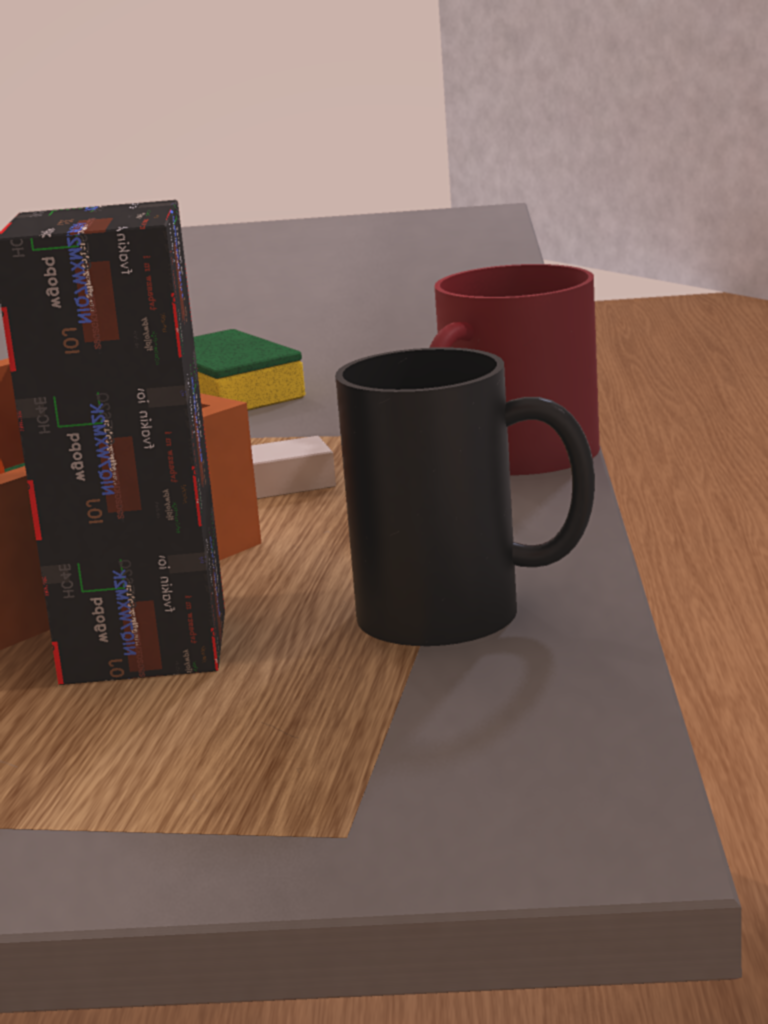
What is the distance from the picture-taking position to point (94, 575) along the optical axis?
705 millimetres

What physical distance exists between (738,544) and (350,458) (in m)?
2.640

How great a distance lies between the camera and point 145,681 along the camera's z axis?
719 millimetres

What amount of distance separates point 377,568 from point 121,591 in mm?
109

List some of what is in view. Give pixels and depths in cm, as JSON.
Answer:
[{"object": "box", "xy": [113, 439], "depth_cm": 68.6}, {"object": "mug", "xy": [442, 493], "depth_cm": 70.8}]

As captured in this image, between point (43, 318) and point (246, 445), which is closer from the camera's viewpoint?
point (43, 318)

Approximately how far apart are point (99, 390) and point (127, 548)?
6.8 cm

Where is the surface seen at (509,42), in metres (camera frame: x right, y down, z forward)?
(0.436, -1.633, 5.897)

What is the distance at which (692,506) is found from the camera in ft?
11.449

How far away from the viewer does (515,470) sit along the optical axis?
941 mm

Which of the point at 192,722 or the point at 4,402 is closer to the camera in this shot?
the point at 192,722

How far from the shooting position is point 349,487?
73.1cm

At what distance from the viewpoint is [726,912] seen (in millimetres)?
530

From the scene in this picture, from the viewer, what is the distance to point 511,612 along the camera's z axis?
748mm

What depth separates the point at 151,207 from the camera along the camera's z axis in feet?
2.312

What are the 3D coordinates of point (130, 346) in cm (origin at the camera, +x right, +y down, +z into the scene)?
(-10.1, -6.6, 67.4)

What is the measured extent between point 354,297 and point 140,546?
0.747 metres

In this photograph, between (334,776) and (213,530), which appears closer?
(334,776)
